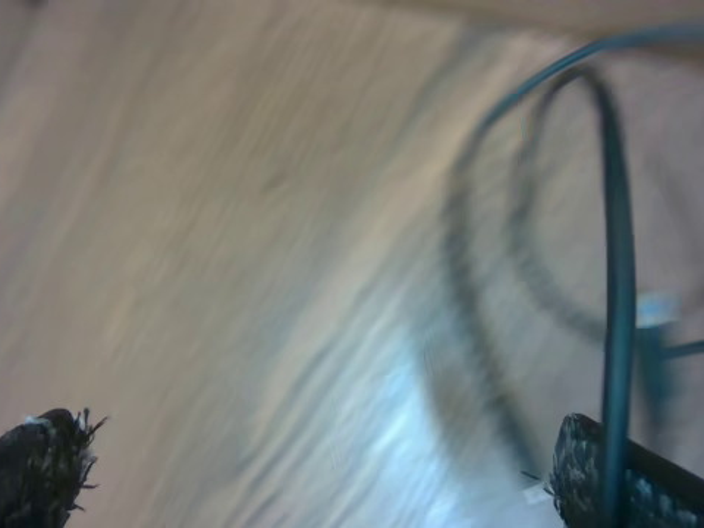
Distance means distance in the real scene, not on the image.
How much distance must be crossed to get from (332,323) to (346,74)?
13.8 centimetres

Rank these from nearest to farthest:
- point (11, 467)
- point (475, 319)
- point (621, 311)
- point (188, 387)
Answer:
point (11, 467)
point (621, 311)
point (475, 319)
point (188, 387)

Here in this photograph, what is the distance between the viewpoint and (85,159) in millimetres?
333

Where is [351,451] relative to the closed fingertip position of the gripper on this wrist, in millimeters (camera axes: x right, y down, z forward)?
(5, 54, 130)

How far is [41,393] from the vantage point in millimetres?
308

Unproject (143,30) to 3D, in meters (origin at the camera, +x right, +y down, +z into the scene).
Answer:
(-0.152, -0.171, 0.336)

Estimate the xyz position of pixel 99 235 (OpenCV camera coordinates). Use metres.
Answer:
(-0.172, -0.019, 0.314)

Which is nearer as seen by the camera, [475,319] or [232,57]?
[475,319]

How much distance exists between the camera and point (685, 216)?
19.4 cm

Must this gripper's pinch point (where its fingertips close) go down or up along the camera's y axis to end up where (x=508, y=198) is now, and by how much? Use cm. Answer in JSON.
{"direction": "up", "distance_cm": 6.4}

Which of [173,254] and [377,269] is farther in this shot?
[173,254]

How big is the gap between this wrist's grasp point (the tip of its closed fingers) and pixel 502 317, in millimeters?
137

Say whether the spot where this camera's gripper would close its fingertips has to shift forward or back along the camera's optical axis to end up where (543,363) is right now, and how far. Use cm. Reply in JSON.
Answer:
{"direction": "forward", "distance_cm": 10.8}

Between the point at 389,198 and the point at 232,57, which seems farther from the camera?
the point at 232,57

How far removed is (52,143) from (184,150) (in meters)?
0.135

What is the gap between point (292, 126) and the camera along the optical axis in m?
0.271

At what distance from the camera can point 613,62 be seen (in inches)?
8.43

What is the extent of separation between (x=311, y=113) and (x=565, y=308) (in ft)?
0.544

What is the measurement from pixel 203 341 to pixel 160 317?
3.6cm

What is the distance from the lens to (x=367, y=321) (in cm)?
23.4

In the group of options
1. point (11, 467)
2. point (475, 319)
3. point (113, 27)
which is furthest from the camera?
point (113, 27)

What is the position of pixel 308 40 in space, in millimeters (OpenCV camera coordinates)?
(-26, -132, 278)

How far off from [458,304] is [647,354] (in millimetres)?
75

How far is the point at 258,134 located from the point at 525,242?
16.2 centimetres

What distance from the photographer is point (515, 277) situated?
0.213m

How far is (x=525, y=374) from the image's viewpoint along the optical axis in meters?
0.204

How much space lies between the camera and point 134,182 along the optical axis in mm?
310
